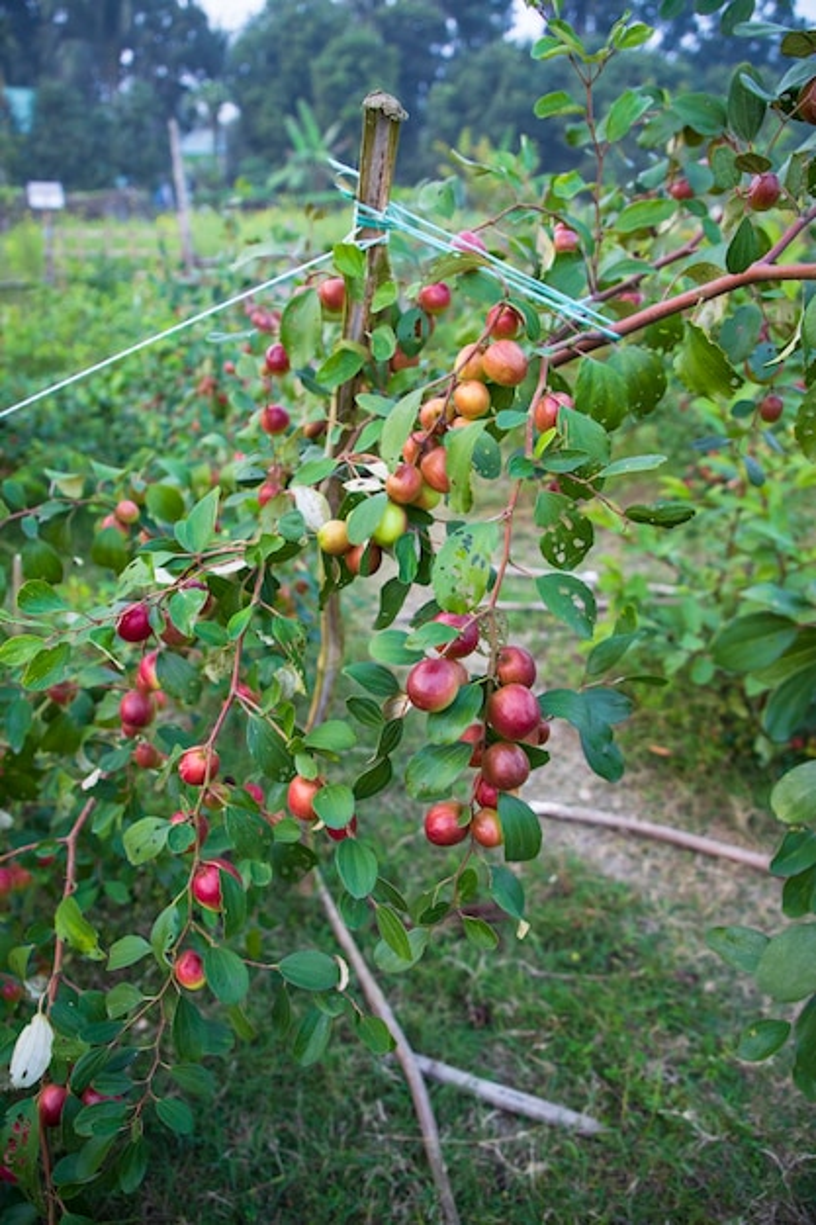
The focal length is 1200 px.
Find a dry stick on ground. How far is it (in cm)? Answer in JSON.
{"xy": [654, 832], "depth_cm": 158.5}
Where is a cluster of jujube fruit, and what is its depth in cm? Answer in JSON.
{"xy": [431, 431], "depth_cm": 73.3}
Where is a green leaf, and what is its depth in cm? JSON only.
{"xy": [591, 723], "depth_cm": 70.0}
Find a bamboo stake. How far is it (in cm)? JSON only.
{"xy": [357, 333], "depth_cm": 83.7}
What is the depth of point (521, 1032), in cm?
125.2
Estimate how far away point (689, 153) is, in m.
1.025
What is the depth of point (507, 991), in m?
1.297
